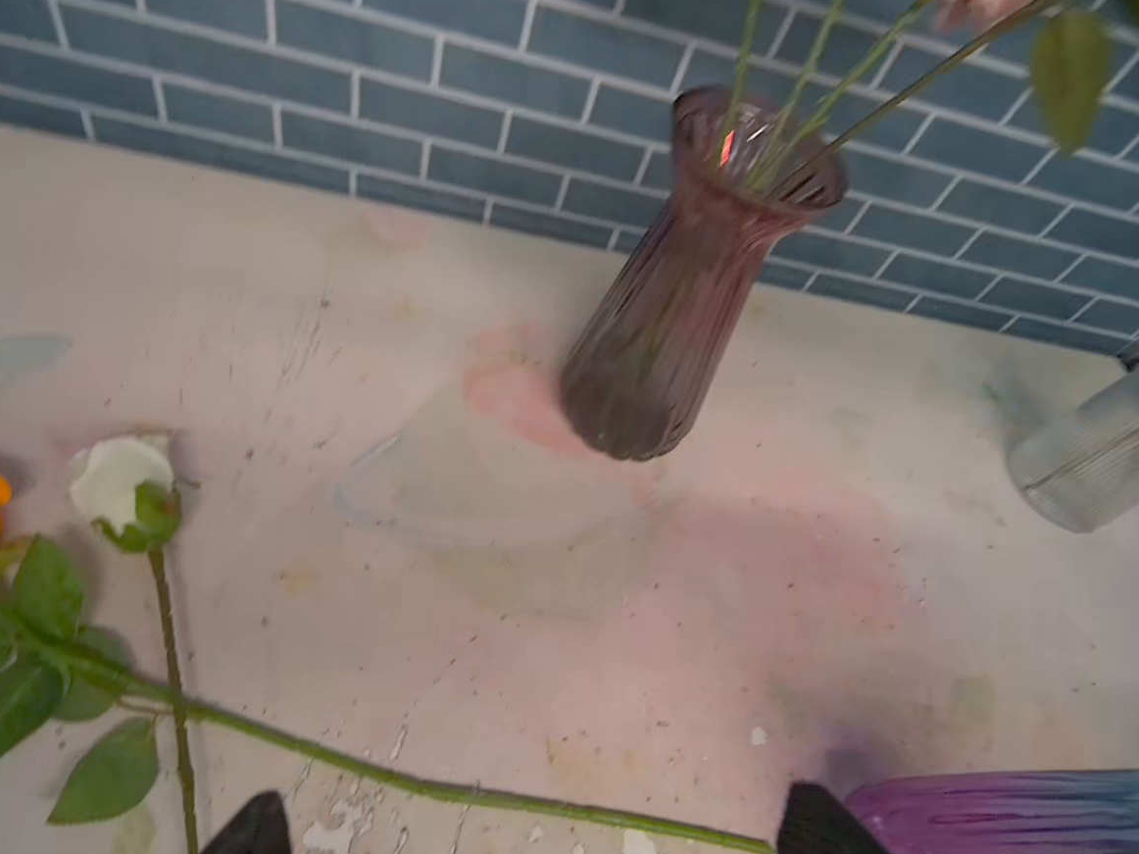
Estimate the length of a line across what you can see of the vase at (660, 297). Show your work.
Actual size ≈ 21.7 cm
Edges: (574, 429), (769, 134)
Size in pixels = √((769 − 574)² + (429 − 134)²) = 354 px
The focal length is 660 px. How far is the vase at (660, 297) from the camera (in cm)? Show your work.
Distance from the camera = focal length × actual size / size in pixels = 660 × 21.7 / 354 = 40.5 cm
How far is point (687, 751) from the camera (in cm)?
37.8
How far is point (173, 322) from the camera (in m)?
0.461
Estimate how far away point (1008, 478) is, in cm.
57.2
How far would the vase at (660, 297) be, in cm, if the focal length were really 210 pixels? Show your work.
Distance from the camera = focal length × actual size / size in pixels = 210 × 21.7 / 354 = 12.9 cm
